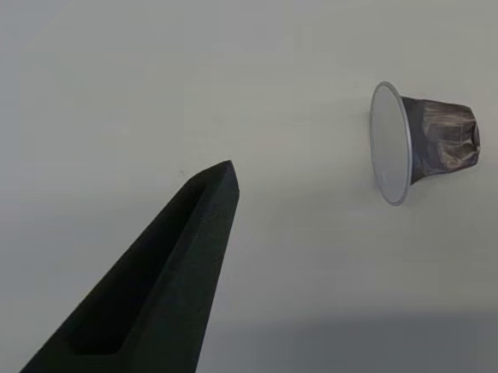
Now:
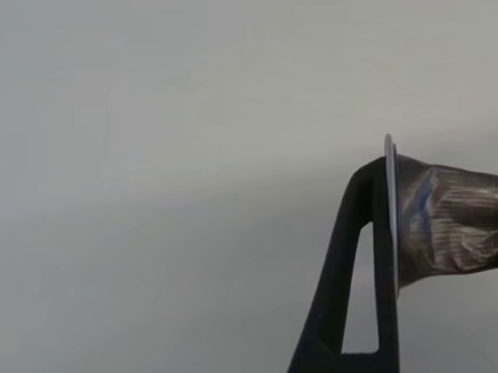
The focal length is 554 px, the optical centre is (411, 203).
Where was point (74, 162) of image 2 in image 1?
[176, 36]
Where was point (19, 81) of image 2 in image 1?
out of view
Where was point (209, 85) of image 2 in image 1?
out of view
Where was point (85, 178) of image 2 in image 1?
[184, 51]
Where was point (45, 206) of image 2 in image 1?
[143, 74]
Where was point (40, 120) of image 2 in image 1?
out of view
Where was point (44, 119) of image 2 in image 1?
out of view
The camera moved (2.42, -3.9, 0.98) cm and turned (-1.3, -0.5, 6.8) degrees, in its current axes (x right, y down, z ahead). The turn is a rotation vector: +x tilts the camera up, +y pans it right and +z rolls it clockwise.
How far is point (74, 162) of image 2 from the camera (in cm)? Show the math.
Same point in image 1: (176, 36)
Lens distortion: small
With the camera's turn undone = (176, 36) rotated by (1.3, 0.5, -6.8) degrees = (161, 52)
Disparity in y = 52 - 162 = -110 px
Pixels from centre = 52 - 203 = -151 px
Depth = (focal length * move down - pixels from centre * move ahead) / disparity = (554 * (-3.9) - (-151) * 0.98) / (-110) = (-2160.6 - (-147.98)) / (-110) = -2012.62 / (-110) = 18.3 cm
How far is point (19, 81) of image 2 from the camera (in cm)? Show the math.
Same point in image 1: out of view, so can't triangulate
Depth by eye ≈ 17.9 cm
